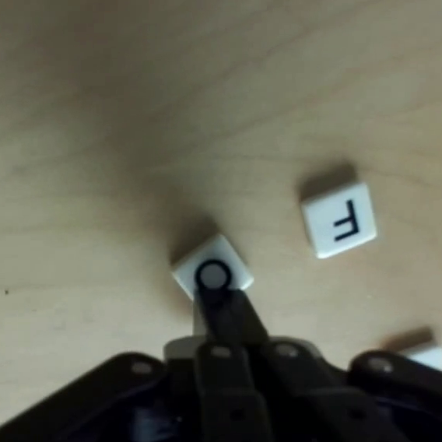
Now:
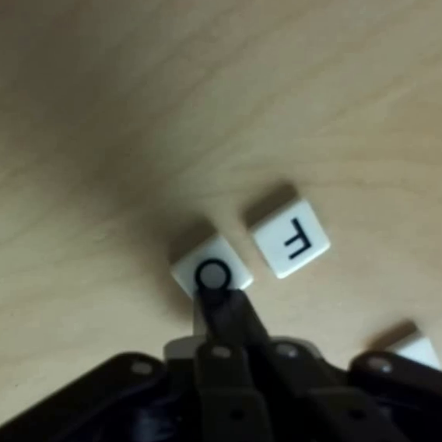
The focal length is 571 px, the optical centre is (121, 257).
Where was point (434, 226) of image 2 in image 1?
out of view
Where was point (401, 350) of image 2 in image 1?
[411, 354]
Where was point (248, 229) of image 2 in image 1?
[300, 202]
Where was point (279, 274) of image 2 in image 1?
[320, 254]
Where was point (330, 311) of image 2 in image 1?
[356, 302]
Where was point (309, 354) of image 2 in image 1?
on the gripper
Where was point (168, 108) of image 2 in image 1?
[256, 58]
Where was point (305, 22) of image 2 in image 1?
[410, 3]
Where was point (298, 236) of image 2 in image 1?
[348, 219]
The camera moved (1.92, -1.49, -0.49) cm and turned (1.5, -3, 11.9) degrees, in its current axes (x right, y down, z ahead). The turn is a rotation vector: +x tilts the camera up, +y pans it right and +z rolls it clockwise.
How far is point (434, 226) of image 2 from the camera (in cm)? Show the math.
Same point in image 1: out of view, so can't triangulate
Depth by eye ≈ 17.8 cm
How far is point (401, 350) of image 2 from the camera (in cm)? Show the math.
Same point in image 1: (411, 354)
Lens distortion: small
With the camera's turn undone = (411, 354) rotated by (-1.5, 3, -11.9) degrees = (467, 305)
Shift in x = 467 − 401 = 66 px
Pixels from centre = 467 − 121 = 346 px
Depth = (focal length × move right − pixels from centre × move ahead) ÷ shift = (571 × 1.92 − 346 × (-0.49)) ÷ 66 = (1096.32 − (-169.54)) ÷ 66 = 1265.86 ÷ 66 = 19.2 cm
